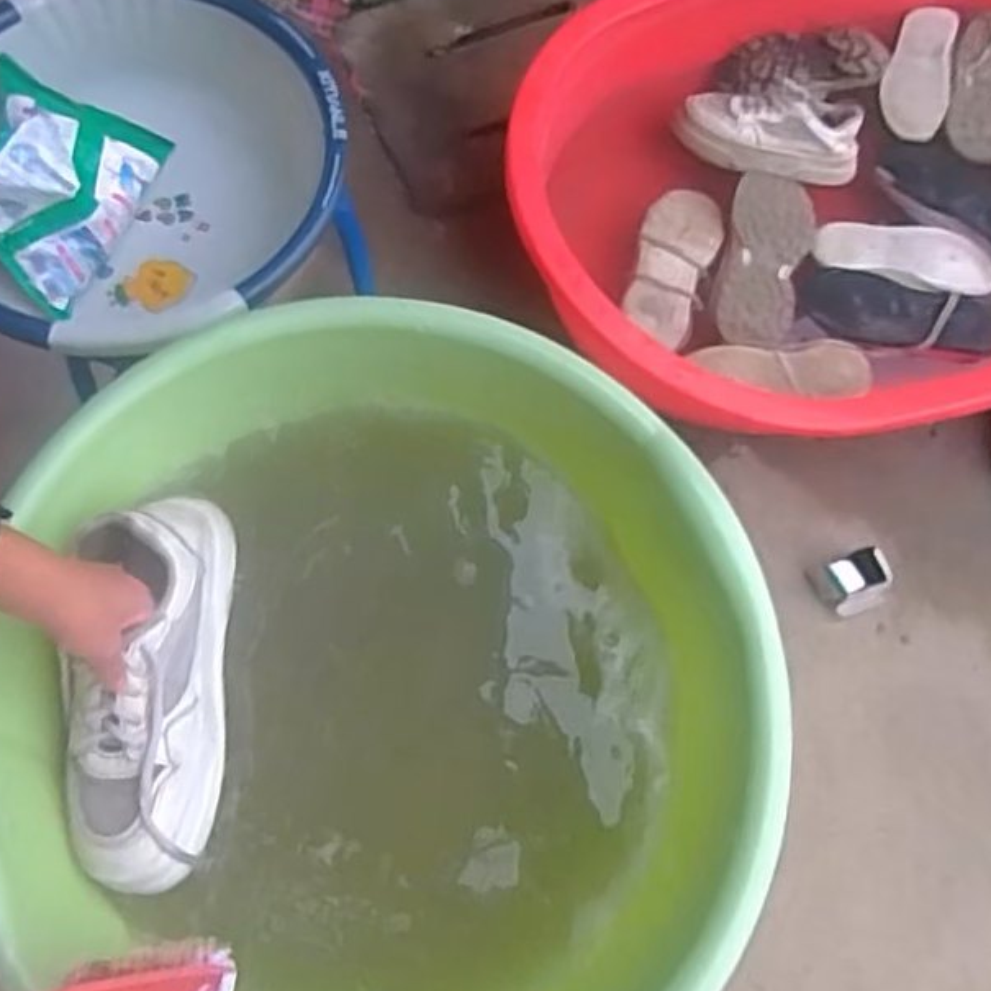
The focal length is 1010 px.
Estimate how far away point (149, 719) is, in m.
0.599
